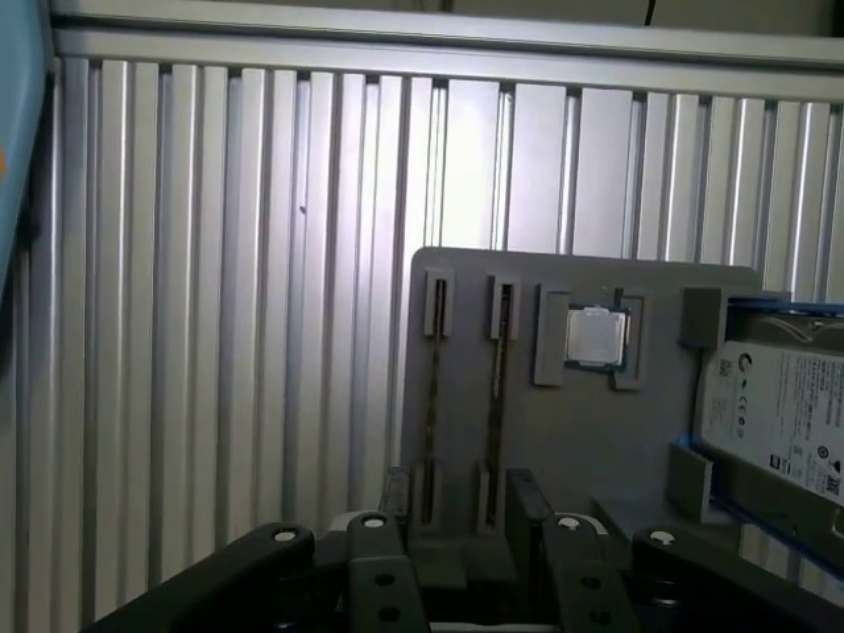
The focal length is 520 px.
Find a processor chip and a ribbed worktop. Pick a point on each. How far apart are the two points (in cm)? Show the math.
Processor chip: pixel (588, 338), depth ≈ 29.7 cm
Ribbed worktop: pixel (238, 330), depth ≈ 30.8 cm
Gap across the image ≈ 20.4 cm
Depth gap = 30.8 - 29.7 = 1.1 cm
Distance = √(gap across the image² + depth gap²) = √(20.4² + 1.1²) = 20.4 cm
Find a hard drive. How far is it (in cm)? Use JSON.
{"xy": [780, 410], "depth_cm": 23.8}
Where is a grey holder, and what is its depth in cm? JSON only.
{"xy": [580, 447], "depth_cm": 30.8}
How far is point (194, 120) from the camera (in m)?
0.300
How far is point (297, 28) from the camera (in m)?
0.293
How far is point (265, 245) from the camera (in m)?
0.306
